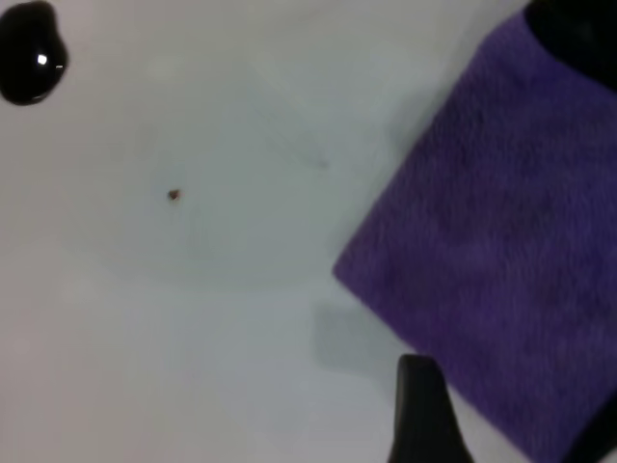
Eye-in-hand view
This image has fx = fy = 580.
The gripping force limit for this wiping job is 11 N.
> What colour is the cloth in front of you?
The cloth is purple.
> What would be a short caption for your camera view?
Cloth on a pale, marked surface
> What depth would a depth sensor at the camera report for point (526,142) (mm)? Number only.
202
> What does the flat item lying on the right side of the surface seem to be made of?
It seems to be made of soft fabric.
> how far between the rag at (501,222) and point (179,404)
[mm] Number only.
141
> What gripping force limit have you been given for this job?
My gripping force limit for this job is 11 N.
